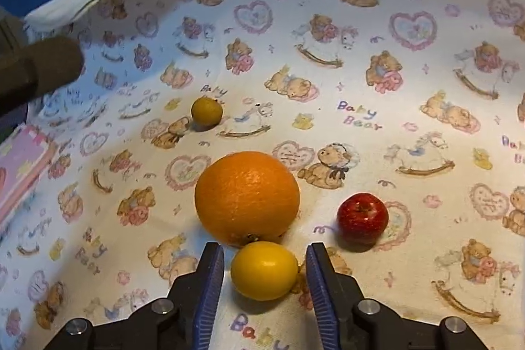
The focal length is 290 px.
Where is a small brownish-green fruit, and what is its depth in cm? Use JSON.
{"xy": [206, 111], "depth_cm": 21.8}
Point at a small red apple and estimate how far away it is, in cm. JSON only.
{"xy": [362, 219], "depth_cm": 13.4}
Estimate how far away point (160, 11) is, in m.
0.255
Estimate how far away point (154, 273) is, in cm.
15.5
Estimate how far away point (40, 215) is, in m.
0.209
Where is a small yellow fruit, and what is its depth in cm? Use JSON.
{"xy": [265, 270], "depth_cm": 12.1}
